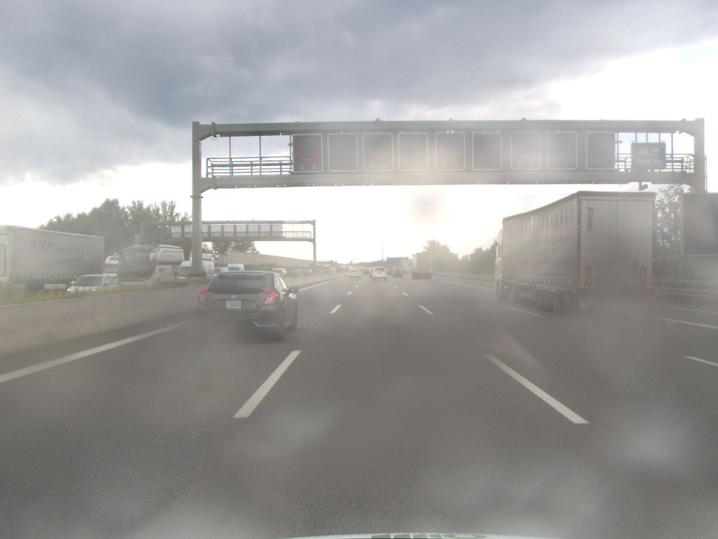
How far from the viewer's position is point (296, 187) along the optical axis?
37.8m

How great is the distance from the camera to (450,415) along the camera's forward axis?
771 centimetres

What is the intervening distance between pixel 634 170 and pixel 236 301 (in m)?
29.8

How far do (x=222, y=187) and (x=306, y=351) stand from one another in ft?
80.6

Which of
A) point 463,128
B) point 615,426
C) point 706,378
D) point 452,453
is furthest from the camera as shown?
point 463,128

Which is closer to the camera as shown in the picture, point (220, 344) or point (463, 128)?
point (220, 344)

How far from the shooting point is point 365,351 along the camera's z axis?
13734 mm

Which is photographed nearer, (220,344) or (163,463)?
(163,463)

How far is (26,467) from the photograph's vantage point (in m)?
5.73

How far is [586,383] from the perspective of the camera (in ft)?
32.1

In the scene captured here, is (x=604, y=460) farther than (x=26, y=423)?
No

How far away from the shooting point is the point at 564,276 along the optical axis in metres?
25.3

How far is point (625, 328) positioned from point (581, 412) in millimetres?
12764

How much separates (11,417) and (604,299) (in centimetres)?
1867

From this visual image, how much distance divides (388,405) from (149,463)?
3081 millimetres

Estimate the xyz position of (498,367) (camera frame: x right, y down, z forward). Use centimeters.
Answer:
(224, 150, 1153)

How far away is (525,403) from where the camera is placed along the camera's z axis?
841cm

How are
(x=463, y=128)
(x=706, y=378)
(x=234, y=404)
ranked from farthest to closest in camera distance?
(x=463, y=128) → (x=706, y=378) → (x=234, y=404)

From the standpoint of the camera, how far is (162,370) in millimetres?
11116

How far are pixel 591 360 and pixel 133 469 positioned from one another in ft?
29.3

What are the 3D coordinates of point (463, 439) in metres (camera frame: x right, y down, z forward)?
(0.95, 1.47, 6.53)

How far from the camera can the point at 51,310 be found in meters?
14.6

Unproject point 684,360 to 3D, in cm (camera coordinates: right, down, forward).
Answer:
(577, 153, 1262)
